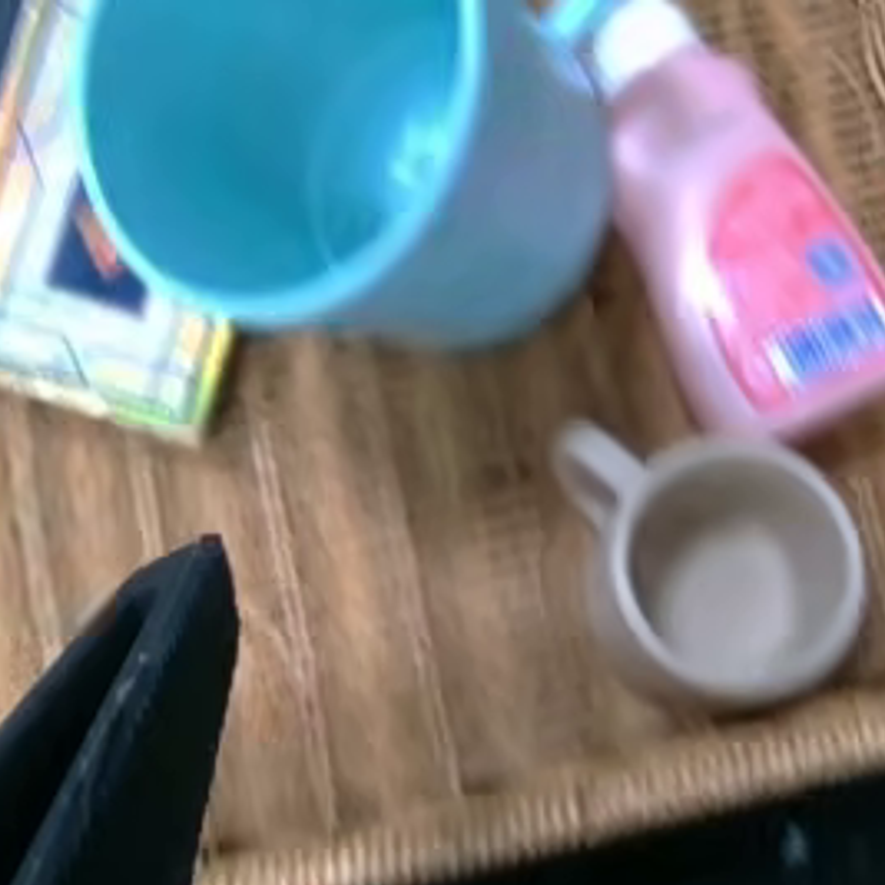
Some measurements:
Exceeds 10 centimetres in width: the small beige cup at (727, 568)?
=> nope
